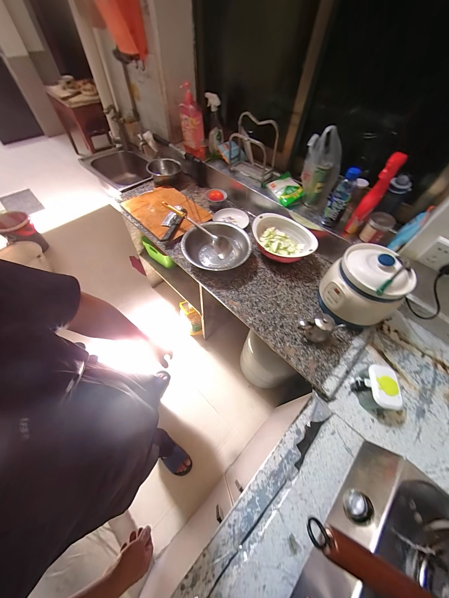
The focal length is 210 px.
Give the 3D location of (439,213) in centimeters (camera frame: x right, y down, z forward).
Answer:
(61.3, -24.3, 59.6)

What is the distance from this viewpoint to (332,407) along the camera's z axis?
62.1cm

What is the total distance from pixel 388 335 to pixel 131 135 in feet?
5.560

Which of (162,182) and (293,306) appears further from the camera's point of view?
(162,182)

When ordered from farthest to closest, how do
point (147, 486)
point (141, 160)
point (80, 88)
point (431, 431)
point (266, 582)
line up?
point (80, 88) → point (141, 160) → point (147, 486) → point (431, 431) → point (266, 582)

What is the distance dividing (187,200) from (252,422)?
127.6 centimetres

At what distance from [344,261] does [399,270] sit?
5.79 inches

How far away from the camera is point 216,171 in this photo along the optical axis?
108.2 centimetres

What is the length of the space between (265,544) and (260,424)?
0.768 metres

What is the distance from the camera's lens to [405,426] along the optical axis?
1.969 ft

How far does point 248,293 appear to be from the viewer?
816 mm

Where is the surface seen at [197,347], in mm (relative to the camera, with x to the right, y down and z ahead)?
(-198, 352, 1515)

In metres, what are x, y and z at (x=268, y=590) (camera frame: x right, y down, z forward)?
(0.087, 0.580, 0.417)

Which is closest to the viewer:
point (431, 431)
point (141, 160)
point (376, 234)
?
point (431, 431)

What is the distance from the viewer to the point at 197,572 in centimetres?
43.6

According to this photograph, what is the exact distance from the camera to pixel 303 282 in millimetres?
851

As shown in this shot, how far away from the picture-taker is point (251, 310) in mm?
775

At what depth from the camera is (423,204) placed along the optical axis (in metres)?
0.736

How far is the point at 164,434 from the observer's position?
1.077 metres

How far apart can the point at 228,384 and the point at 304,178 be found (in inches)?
47.60

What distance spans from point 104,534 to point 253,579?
675 mm

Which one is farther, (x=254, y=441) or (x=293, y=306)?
(x=254, y=441)

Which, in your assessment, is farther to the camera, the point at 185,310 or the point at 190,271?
the point at 185,310
